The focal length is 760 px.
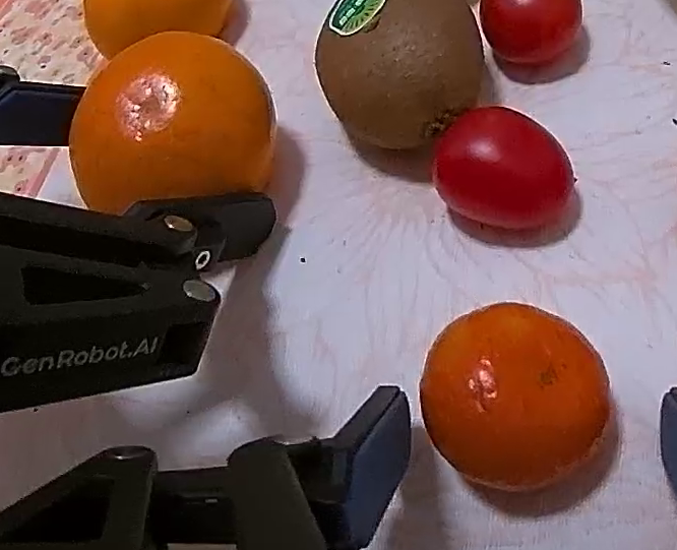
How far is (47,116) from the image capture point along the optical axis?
21.5cm

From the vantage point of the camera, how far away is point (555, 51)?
8.34 inches

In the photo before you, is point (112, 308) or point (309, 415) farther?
point (309, 415)

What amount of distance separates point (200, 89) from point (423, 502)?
0.392ft

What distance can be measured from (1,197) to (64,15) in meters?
0.232

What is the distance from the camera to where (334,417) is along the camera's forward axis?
186mm

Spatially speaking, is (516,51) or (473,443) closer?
(473,443)

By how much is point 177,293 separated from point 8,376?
0.132ft

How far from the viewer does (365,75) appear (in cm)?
20.0

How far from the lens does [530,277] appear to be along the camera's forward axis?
18.8 cm

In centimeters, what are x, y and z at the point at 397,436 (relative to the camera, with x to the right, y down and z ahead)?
(1.0, 3.0, 14.0)

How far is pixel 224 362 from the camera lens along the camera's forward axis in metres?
0.205

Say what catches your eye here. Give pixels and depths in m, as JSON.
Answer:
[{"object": "small tangerine", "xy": [515, 395], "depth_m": 0.143}]

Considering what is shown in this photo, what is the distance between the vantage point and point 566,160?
18.4 cm

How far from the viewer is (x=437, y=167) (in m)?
0.193

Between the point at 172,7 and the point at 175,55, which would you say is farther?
the point at 172,7

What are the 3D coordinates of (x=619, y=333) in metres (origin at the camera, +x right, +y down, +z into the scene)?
(0.066, 0.015, 0.172)

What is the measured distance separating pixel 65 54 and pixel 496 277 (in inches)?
9.11
